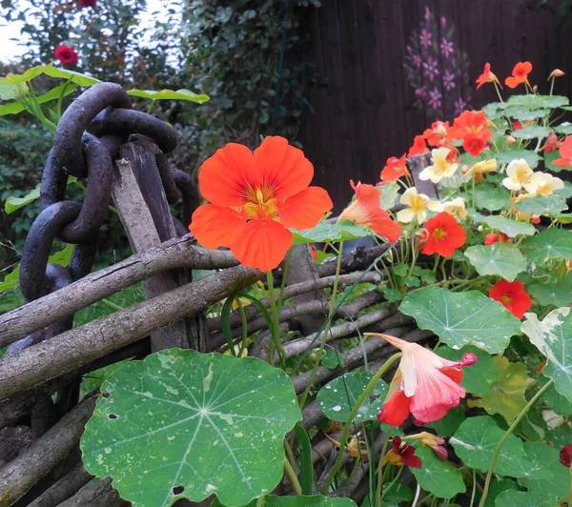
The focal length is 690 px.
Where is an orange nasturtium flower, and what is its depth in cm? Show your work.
Location: (257, 201)
Edges: (198, 239), (311, 165)
Size in the image = sqrt((311 - 198)^2 + (239 - 165)^2) = 135 px
Physical size: about 5.5 cm
Distance = focal length * physical size / size in the image = 690 * 5.5 / 135 = 28.1 cm
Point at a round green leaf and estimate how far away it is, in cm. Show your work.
Location: (462, 317)
Edges: (403, 300), (518, 334)
Size in the image = sqrt((518 - 403)^2 + (334 - 300)^2) = 120 px
Physical size: about 6.8 cm
Distance = focal length * physical size / size in the image = 690 * 6.8 / 120 = 39.1 cm
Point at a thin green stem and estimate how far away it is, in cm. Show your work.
Location: (326, 327)
Edges: (303, 407), (341, 241)
Size in the image = sqrt((341 - 303)^2 + (407 - 241)^2) = 170 px
Physical size: about 8.2 cm
Distance = focal length * physical size / size in the image = 690 * 8.2 / 170 = 33.3 cm
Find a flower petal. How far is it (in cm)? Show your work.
Location: (282, 167)
Edges: (261, 144), (302, 190)
Size in the image = sqrt((302 - 261)^2 + (190 - 144)^2) = 62 px
Physical size: about 2.5 cm
Distance = focal length * physical size / size in the image = 690 * 2.5 / 62 = 27.8 cm
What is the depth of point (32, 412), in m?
0.303
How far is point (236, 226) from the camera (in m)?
0.280
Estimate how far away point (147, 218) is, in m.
0.321
